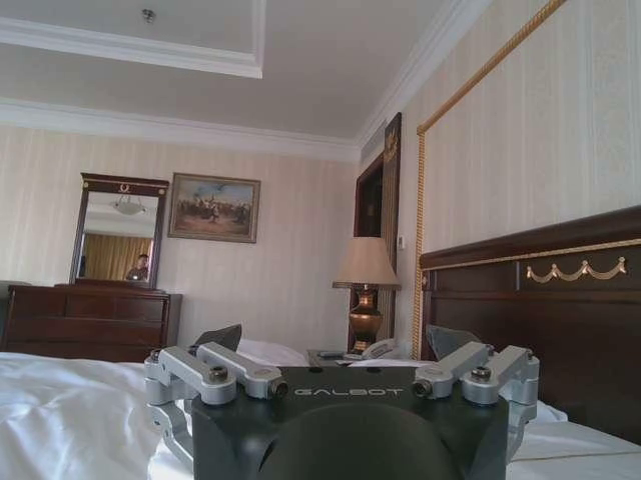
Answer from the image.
Say whether the spot at pixel 423,146 is located less than 1 m from the camera that shot this. No.
Tell me if the spot at pixel 580,393 is farther away than the spot at pixel 97,247. No.
Depth of the spot at pixel 248,232 minus depth of the spot at pixel 110,83? Give it in m. About 0.62 m.
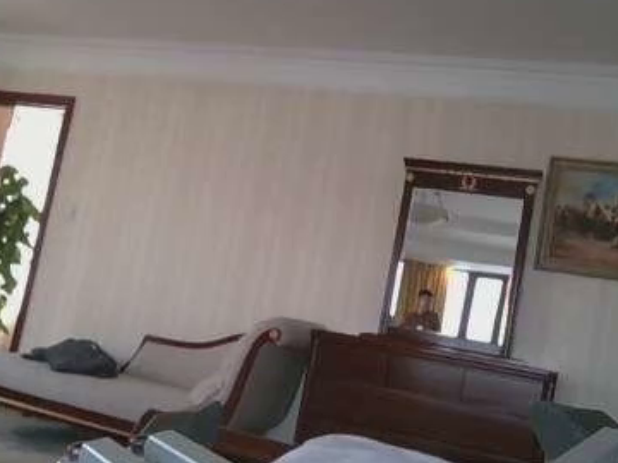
Say whether the spot at pixel 594,119 is located less than 2 m from the camera that shot this. No.
Tell me if the spot at pixel 380,50 is farther away than the spot at pixel 36,88. No.
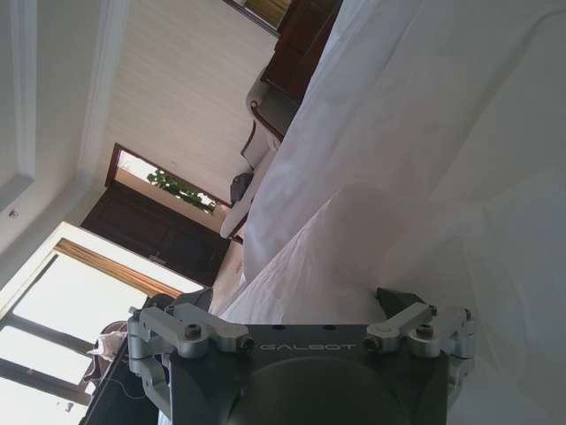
Say whether the spot at pixel 163,125 is located less than 10 m from the camera that shot this. Yes.
Tell me if the spot at pixel 65,95 is farther away than the spot at pixel 501,144. Yes.
